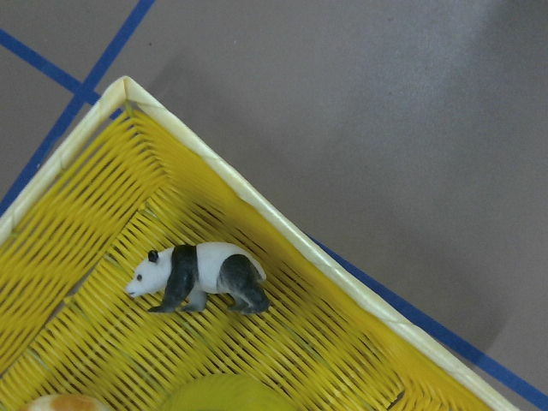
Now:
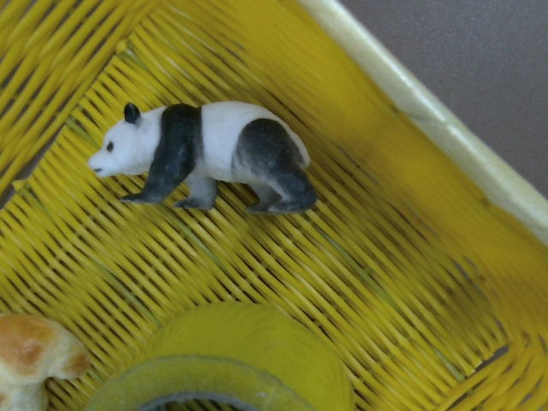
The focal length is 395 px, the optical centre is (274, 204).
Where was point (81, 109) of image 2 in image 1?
[113, 246]
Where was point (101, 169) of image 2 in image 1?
[134, 292]
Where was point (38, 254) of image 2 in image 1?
[79, 349]
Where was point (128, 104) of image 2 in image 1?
[150, 250]
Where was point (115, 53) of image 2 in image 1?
[137, 210]
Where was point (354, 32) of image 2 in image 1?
[280, 220]
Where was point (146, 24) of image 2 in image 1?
[158, 192]
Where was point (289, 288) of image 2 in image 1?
[259, 361]
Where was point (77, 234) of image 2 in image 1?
[109, 332]
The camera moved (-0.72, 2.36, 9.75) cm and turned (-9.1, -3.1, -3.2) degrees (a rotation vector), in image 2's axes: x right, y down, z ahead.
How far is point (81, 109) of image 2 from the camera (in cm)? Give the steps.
In image 1: (113, 246)
Lens distortion: small
Corrected for the turn = (113, 246) rotated by (9.1, 3.1, 3.2) degrees = (137, 175)
Disparity in y = 175 - 109 = 66 px
Pixels from centre = 175 - 204 = -29 px
Depth = (focal length × move down - pixels from centre × move ahead) / disparity = (395 × 2.36 - (-29) × 9.75) / 66 = (932.2 - (-282.75)) / 66 = 1214.95 / 66 = 18.4 cm
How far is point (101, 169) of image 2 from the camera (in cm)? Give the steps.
In image 1: (134, 292)
Lens distortion: small
Corrected for the turn = (134, 292) rotated by (9.1, 3.1, 3.2) degrees = (157, 220)
Disparity in x = 157 - 101 = 56 px
Pixels from centre = 157 - 274 = -117 px
Depth = (focal length × move right - pixels from centre × move ahead) / disparity = (395 × (-0.72) - (-117) × 9.75) / 56 = (-284.4 - (-1140.75)) / 56 = 856.35 / 56 = 15.3 cm
